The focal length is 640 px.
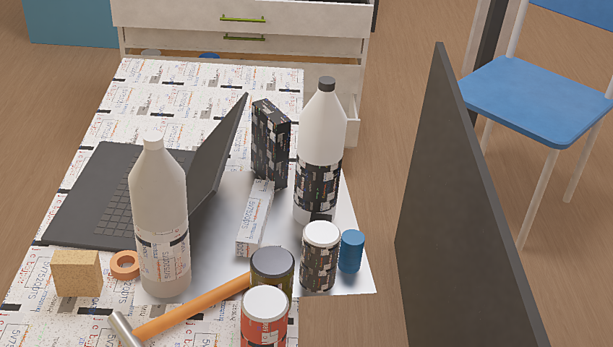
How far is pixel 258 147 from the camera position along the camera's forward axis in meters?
1.36

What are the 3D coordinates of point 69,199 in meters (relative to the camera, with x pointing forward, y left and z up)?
(1.286, 0.472, -0.051)

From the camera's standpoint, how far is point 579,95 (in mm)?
2187

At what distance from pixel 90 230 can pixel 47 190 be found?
3.972 ft

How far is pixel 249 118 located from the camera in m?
1.58

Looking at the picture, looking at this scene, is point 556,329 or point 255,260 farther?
point 556,329

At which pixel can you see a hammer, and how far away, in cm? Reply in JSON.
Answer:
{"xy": [173, 315], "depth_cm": 105.9}

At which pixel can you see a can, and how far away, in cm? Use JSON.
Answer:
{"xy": [264, 317], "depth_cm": 96.0}

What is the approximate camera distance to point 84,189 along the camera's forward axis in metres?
1.31

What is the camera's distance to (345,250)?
3.812ft

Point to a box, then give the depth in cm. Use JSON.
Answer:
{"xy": [254, 217], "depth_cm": 123.9}

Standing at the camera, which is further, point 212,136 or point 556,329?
point 556,329

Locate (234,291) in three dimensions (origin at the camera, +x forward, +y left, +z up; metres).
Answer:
(1.120, 0.125, -0.205)

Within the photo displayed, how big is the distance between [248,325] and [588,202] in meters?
1.90

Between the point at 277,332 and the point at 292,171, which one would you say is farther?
the point at 292,171

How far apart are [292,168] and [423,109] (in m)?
0.59

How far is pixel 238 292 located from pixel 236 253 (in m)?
0.09

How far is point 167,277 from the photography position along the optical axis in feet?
3.57

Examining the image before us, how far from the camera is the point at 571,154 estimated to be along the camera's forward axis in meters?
2.72

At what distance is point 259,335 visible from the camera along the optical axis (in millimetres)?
977
